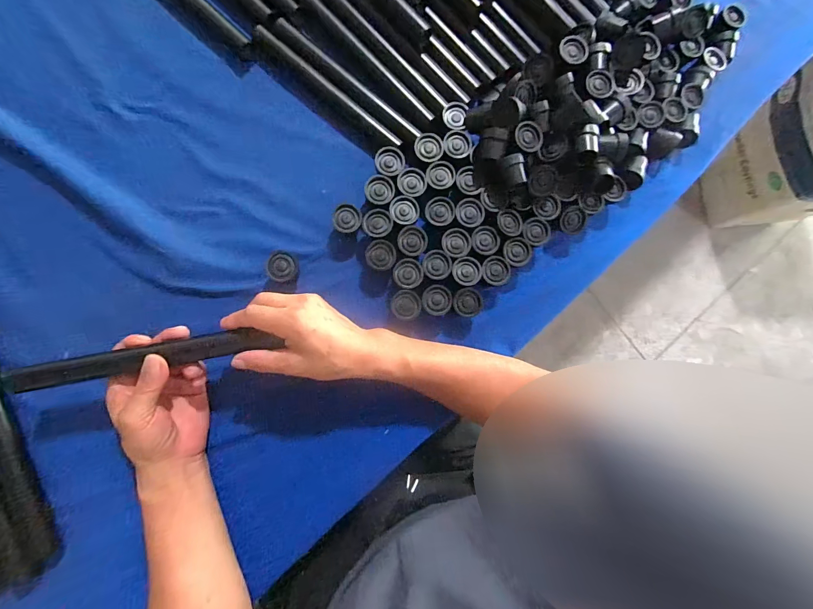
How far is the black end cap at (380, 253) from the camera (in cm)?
42.6
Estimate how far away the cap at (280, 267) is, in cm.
41.4
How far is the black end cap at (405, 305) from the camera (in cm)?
41.7
